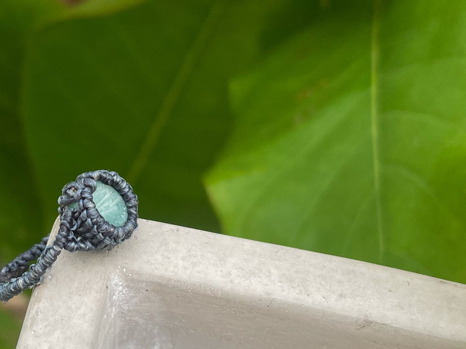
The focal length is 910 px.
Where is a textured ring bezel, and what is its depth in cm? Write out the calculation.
Position in the image: (91, 209)
Edges: (70, 182), (134, 230)
Size in pixels = sqrt((134 - 70)^2 + (230 - 182)^2) = 80 px
Real size ≈ 1.2 cm
Depth = focal length * real size / size in pixels = 910 * 1.2 / 80 = 13.7 cm
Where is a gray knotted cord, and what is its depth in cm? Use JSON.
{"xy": [71, 232], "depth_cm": 13.8}
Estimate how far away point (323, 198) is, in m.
0.201
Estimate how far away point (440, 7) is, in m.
0.202
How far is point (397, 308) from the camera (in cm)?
13.7
